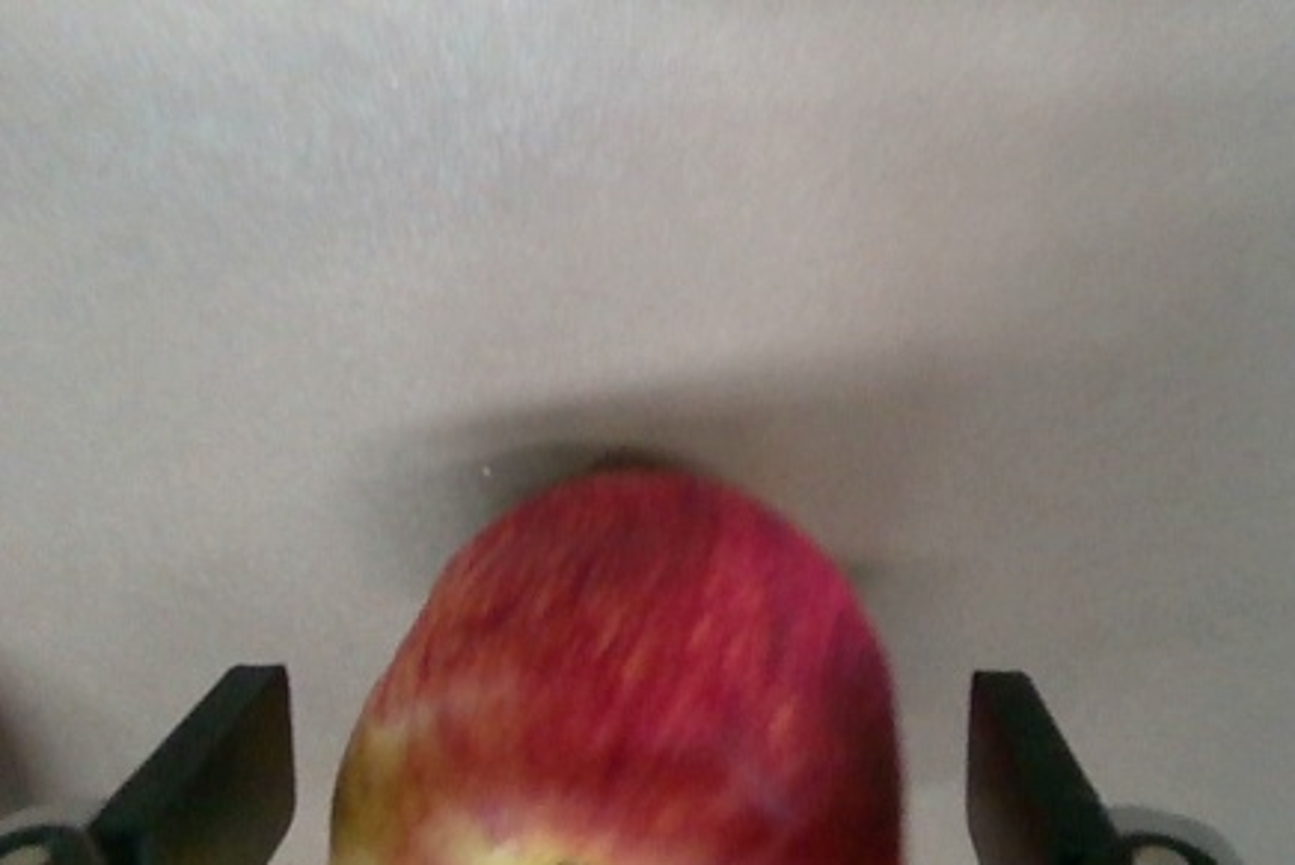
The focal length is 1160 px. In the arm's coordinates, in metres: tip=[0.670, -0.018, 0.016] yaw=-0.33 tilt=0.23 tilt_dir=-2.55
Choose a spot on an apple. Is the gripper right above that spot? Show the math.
Apple: at (622, 777)
Going straight down, the gripper lands at: (657, 645)
Offset right in the image ≈ 0.009 m (measured parallel to the ground, though from here the point appears left of the landing spot)
Offset up in the image ≈ 0.027 m (measured parallel to the ground, though from here the point appears below the landing spot)
Image right, in the arm's axes = (cos(yaw), sin(yaw)) = (cos(-0.33), sin(-0.33)) = (0.946, -0.324)
Image up, in the arm's axes = (-sin(yaw), cos(yaw)) = (0.324, 0.946)
Move = offset right × image right + offset up × image up = 0.009 × (0.946, -0.324) + 0.027 × (0.324, 0.946) = (0.017, 0.023) m
New position = tip + move = (0.670, -0.018) + (0.017, 0.023) = (0.687, 0.005) m
Distance to move = √(0.017² + 0.023²) = 0.029 m
Lined up (within 0.02 m)? 0.029 ≥ 0.02, so no
